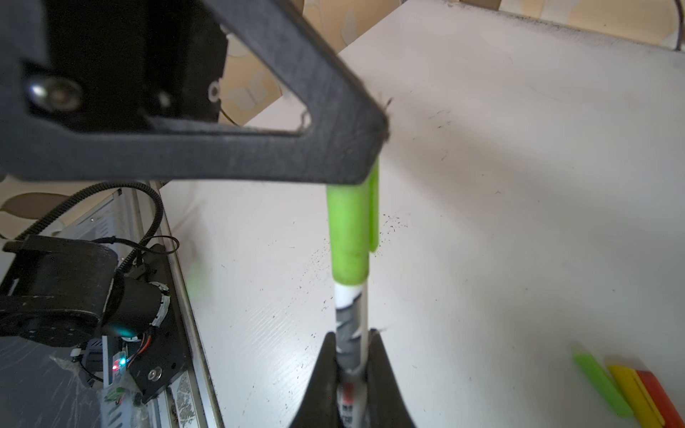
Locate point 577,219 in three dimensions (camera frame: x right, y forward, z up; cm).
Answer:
(24.3, 25.8, -1.2)

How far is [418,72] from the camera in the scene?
43.8cm

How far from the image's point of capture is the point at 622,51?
0.347 metres

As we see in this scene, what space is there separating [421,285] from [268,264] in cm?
20.1

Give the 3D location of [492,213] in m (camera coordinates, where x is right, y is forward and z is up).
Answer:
(0.168, 0.284, -0.006)

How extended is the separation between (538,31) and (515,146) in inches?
9.79

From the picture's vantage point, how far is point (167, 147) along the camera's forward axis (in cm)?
5.0

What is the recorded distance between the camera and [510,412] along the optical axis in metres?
0.202

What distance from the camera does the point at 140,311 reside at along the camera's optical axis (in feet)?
0.960

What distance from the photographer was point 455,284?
10.17 inches

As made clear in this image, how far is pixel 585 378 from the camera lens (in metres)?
0.200

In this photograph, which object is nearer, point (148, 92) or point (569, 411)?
point (148, 92)

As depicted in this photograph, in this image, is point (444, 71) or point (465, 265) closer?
point (465, 265)

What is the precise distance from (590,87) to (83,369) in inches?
30.08

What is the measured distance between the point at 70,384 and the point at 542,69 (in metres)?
0.780

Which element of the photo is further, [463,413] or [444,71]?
[444,71]

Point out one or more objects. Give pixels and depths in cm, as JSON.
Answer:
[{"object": "thin white pen", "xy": [350, 315], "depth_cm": 6.8}]

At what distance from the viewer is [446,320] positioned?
0.804 ft
